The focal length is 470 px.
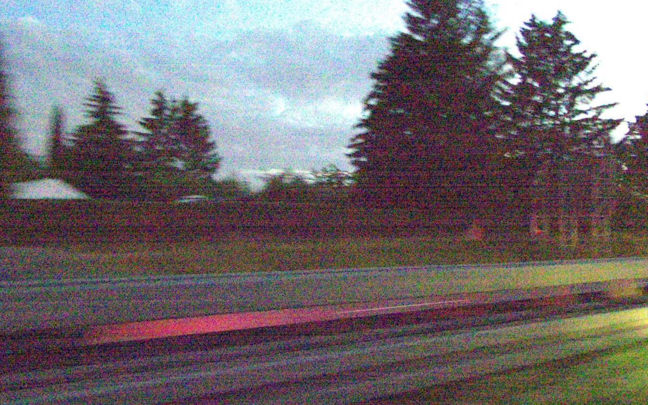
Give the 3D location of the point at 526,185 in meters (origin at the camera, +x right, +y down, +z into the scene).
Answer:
(17.42, -1.33, 43.08)

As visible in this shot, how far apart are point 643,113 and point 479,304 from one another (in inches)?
1917

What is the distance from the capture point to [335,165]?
6913cm

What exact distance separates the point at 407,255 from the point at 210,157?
37.5m

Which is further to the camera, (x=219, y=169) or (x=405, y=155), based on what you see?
(x=219, y=169)

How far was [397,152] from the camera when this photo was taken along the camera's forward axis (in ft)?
105

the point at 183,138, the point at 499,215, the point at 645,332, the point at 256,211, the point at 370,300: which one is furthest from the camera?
the point at 183,138

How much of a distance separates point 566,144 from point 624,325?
37.3m

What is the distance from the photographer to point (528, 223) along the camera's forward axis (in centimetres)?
3905

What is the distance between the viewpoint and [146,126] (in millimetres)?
50648

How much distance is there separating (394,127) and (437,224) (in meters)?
7.15

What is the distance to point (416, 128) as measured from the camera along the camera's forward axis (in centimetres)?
3136

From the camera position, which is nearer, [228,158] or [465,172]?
[465,172]

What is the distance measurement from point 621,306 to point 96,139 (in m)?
33.1

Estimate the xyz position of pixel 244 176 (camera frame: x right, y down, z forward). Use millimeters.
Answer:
(-7300, -2281, 42877)

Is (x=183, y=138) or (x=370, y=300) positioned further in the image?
(x=183, y=138)

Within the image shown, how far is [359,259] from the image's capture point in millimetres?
20417

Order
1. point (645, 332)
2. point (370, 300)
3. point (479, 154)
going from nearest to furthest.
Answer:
point (370, 300) → point (645, 332) → point (479, 154)

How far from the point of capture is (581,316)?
4.51 m

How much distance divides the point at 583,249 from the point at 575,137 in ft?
41.0

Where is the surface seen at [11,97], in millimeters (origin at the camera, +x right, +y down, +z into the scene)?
(-12083, -3928, 17452)

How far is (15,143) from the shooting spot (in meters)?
17.9

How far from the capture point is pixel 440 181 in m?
32.1
